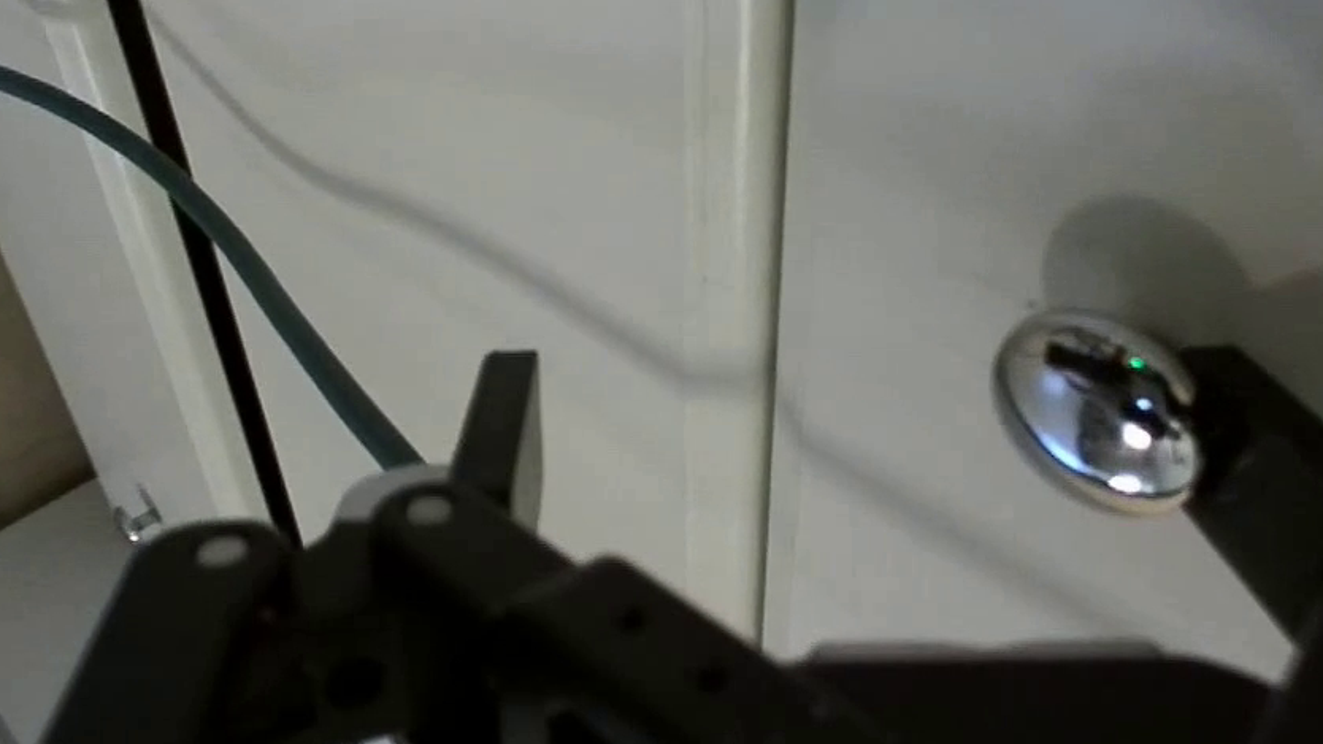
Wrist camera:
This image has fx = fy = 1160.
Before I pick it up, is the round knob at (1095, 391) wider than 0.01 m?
yes
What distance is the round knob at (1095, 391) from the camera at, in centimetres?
16.0
